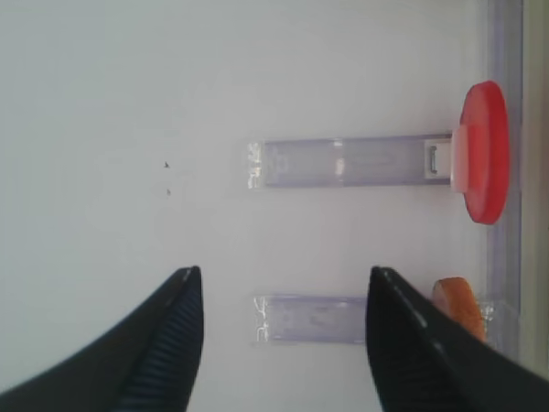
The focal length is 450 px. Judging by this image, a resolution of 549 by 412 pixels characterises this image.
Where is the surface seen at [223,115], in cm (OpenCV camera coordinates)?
(-3.7, -6.6, 32.4)

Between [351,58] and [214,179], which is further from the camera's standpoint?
[214,179]

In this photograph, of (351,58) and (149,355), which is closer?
(149,355)

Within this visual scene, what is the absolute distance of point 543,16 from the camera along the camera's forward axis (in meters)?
0.28

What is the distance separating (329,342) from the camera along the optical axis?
332mm

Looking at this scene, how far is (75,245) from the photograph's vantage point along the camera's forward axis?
1.182 feet

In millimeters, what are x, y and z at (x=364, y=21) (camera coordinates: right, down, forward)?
(61, -125, 297)

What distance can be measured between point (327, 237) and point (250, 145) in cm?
8.7

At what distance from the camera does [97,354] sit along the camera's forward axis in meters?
0.08

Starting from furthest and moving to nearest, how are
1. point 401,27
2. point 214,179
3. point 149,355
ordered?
point 214,179 > point 401,27 > point 149,355

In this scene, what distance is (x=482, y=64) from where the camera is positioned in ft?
0.94

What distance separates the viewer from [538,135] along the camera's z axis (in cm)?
28.7

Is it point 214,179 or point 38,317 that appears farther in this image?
point 38,317

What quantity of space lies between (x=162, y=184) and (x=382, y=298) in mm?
264

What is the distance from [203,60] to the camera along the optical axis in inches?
12.62

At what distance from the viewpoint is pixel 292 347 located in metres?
0.34

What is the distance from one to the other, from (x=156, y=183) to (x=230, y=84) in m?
0.09

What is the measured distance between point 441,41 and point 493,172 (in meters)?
0.11

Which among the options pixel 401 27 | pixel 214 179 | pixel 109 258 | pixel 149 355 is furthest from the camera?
pixel 109 258

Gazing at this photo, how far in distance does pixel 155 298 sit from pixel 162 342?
14mm

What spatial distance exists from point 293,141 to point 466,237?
0.14 metres

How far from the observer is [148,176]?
341 mm

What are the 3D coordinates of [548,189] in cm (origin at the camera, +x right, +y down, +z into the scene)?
(17.7, -1.1, 28.9)
